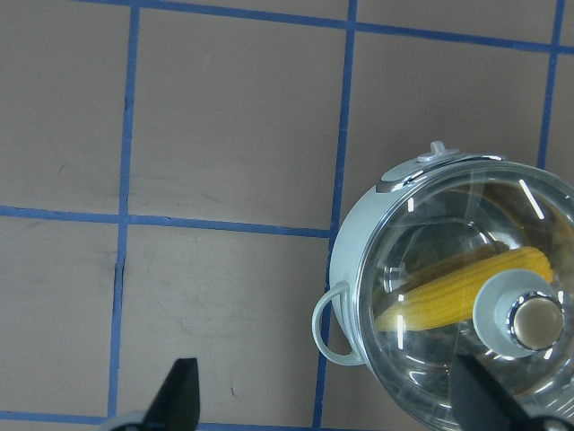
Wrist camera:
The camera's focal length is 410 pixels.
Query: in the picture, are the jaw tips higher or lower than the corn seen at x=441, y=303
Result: In the picture, the jaw tips appear lower than the corn seen at x=441, y=303.
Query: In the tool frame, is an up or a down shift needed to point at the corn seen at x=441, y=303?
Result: Go down.
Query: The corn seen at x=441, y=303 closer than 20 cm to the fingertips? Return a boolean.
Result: false
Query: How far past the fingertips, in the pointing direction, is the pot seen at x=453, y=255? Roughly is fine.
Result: 29 cm more.
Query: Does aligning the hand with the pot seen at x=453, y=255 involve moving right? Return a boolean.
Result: true
